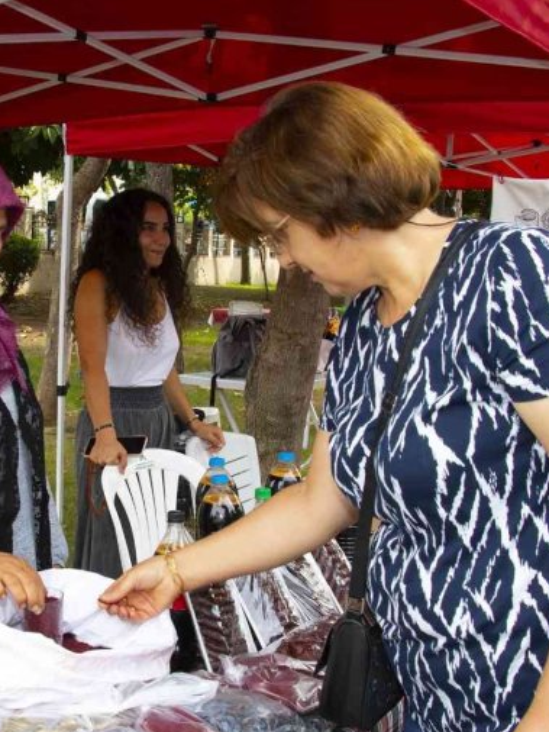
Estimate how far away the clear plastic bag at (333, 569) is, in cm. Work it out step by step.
Edges: (318, 548), (346, 602)
Real size ~ 14.8 cm
Apparent size = sqrt((346 - 318)**2 + (602 - 548)**2) = 61 px
Focal length ~ 1070 px
Depth = focal length * real size / apparent size = 1070 * 14.8 / 61 = 259.6 cm
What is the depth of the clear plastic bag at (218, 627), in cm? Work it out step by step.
Edges: (191, 592), (219, 670)
Real size ~ 17.2 cm
Apparent size = sqrt((219 - 191)**2 + (670 - 592)**2) = 83 px
Depth = focal length * real size / apparent size = 1070 * 17.2 / 83 = 221.7 cm
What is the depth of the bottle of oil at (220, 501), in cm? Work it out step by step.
Edges: (219, 471), (219, 531)
Real size ~ 14.9 cm
Apparent size = 531 - 471 = 60 px
Depth = focal length * real size / apparent size = 1070 * 14.9 / 60 = 265.7 cm
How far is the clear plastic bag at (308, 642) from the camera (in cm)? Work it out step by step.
Edges: (334, 614), (311, 665)
Real size ~ 10.9 cm
Apparent size = sqrt((334 - 311)**2 + (665 - 614)**2) = 56 px
Depth = focal length * real size / apparent size = 1070 * 10.9 / 56 = 208.3 cm
